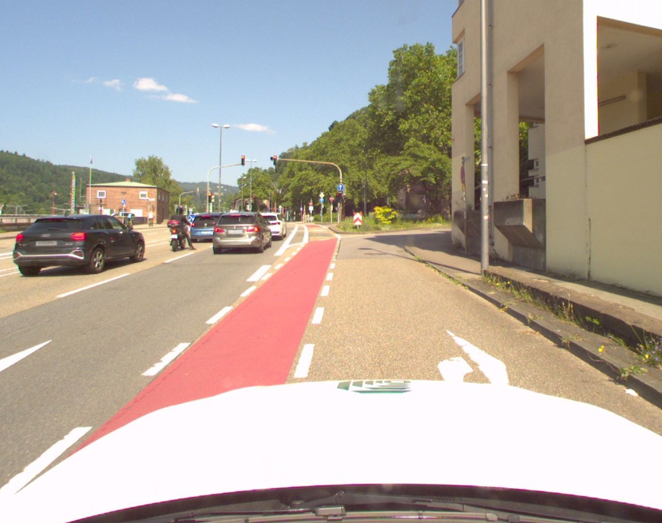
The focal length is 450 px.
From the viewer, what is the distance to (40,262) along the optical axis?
11.5 metres

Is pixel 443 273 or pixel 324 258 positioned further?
pixel 324 258

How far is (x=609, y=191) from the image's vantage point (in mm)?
7896

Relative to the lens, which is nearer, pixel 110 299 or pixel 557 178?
pixel 110 299

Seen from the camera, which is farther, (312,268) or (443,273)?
(312,268)

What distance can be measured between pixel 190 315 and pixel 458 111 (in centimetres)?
1305

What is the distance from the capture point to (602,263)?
8.27 meters

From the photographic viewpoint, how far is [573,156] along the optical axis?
889cm

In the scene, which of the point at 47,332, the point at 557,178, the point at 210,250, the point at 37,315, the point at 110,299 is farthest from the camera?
the point at 210,250

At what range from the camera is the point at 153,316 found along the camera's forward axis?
7063 millimetres

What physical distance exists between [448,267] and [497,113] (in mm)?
4984

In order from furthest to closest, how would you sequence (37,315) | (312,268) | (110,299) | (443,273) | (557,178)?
(312,268)
(443,273)
(557,178)
(110,299)
(37,315)

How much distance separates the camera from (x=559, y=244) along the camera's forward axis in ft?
31.6

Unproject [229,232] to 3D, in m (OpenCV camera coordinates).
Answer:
(-3.59, -1.09, 16.68)

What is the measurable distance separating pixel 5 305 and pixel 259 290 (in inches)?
162

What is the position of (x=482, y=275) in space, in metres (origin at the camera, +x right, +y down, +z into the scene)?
(3.11, 0.27, 9.05)

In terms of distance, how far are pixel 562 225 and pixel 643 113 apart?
844 cm

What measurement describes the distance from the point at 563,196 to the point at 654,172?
2.61 metres

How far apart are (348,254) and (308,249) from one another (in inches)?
108

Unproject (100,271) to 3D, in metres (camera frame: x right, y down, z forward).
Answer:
(-5.83, 0.21, 12.26)

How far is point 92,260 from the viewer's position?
11829 millimetres

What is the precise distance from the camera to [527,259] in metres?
11.4

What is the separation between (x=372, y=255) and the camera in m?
15.6
